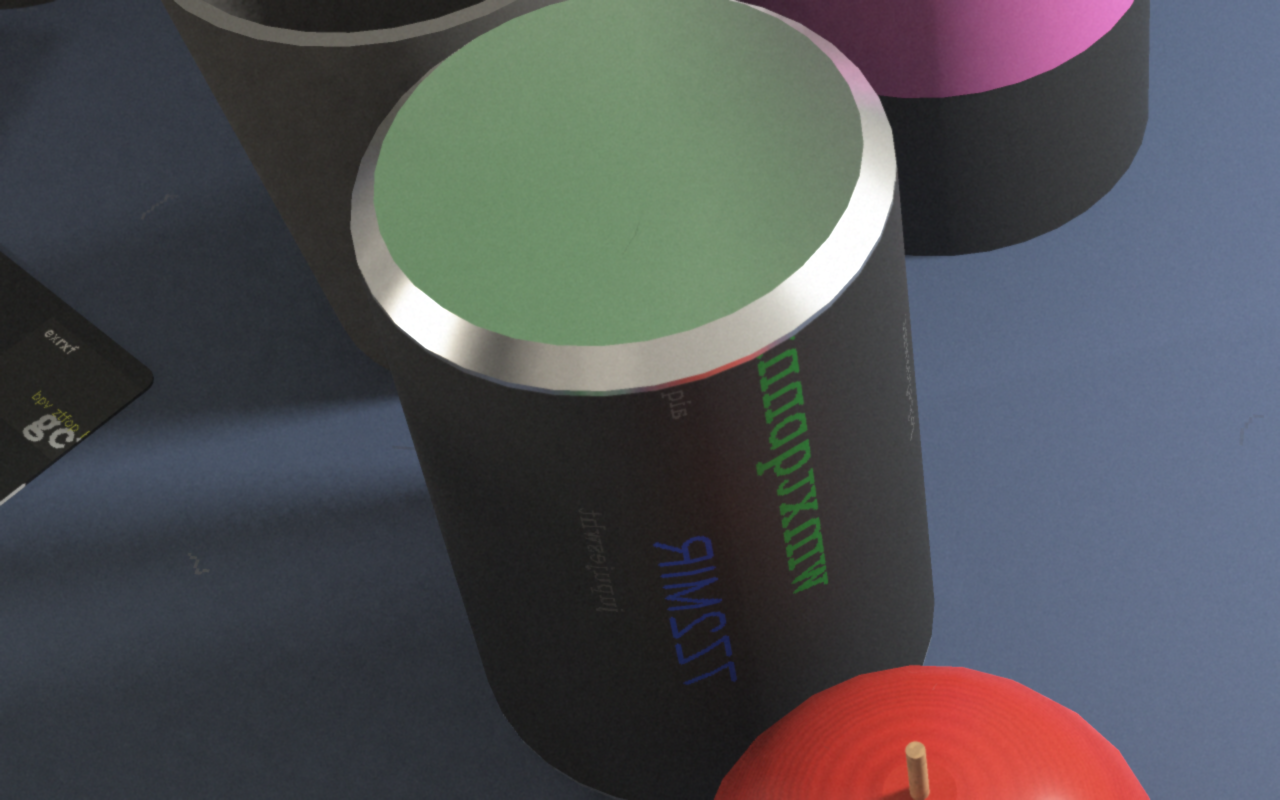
> Quick one: the spot at column 958, row 310 or the can @ column 656, row 374, which is farther out from the camera?
That would be the spot at column 958, row 310.
> distance camera the spot at column 1231, row 701
About 42.7 centimeters from the camera.
> Is the spot at column 586, row 473 further away from the camera than the spot at column 1176, row 554? (yes/no)
No.
> Find the distance between the spot at column 1225, row 553 and the camera.
The spot at column 1225, row 553 sits about 44.5 centimeters away.
> How far from the camera would you say the spot at column 543, row 667 is?
Around 40.4 centimeters.
